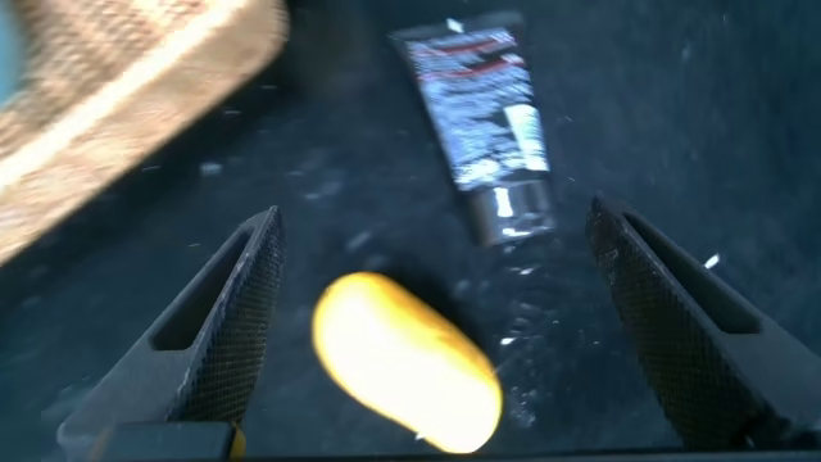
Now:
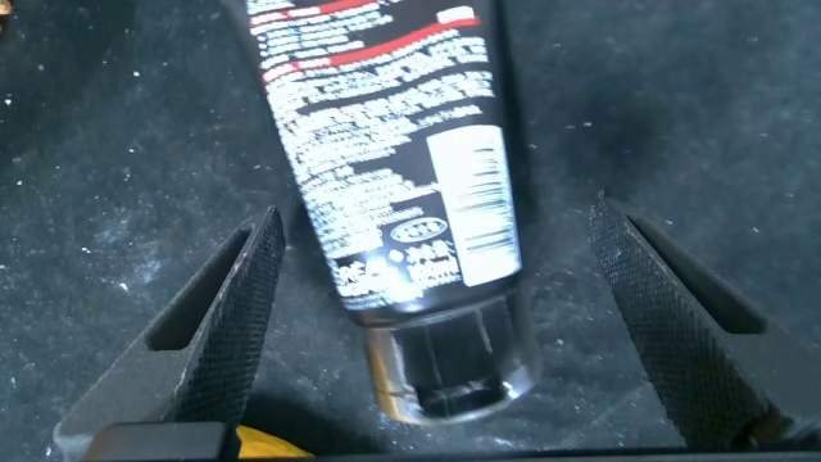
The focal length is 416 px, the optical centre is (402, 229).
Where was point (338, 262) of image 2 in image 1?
[463, 164]
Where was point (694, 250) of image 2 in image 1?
[624, 190]
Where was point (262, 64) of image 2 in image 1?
[417, 72]
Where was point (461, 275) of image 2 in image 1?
[525, 165]
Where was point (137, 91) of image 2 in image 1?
[340, 85]
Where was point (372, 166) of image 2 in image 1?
[480, 119]
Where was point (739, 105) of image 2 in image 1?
[638, 115]
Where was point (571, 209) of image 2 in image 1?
[561, 163]
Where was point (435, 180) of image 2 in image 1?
[510, 125]
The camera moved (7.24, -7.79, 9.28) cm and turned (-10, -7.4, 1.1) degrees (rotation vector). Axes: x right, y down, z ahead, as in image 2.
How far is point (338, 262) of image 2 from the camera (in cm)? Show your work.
Match in image 1: (463, 164)
Lens distortion: small
Without the rotation = (463, 164) rotated by (10, 7.4, -1.1) degrees = (521, 82)
Disparity in x = 521 - 338 = 183 px
Pixels from centre = 521 - 402 = 119 px
Depth = (focal length * move right - pixels from centre * move ahead) / disparity = (416 * 7.24 - 119 * 9.28) / 183 = (3011.84 - 1104.32) / 183 = 1907.52 / 183 = 10.4 cm
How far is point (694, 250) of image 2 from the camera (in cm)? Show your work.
Match in image 1: (624, 190)
Lens distortion: small
Without the rotation = (624, 190) rotated by (10, 7.4, -1.1) degrees = (707, 103)
Disparity in y = 103 - 250 = -147 px
Pixels from centre = 103 - 229 = -126 px
Depth = (focal length * move down - pixels from centre * move ahead) / disparity = (416 * (-7.79) - (-126) * 9.28) / (-147) = (-3240.64 - (-1169.28)) / (-147) = -2071.36 / (-147) = 14.1 cm
